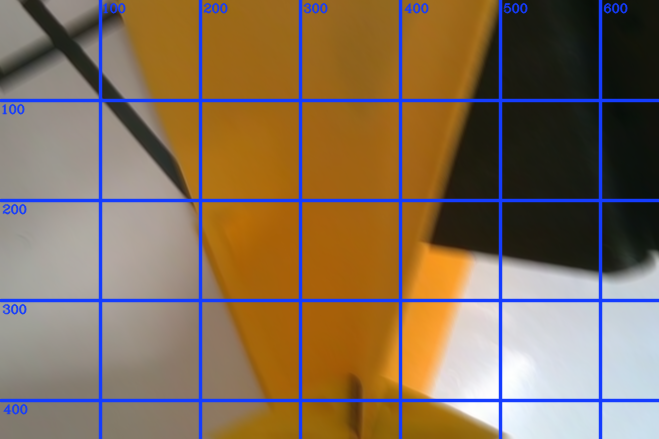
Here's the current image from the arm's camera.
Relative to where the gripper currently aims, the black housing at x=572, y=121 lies 2.7cm right and 5.8cm up.
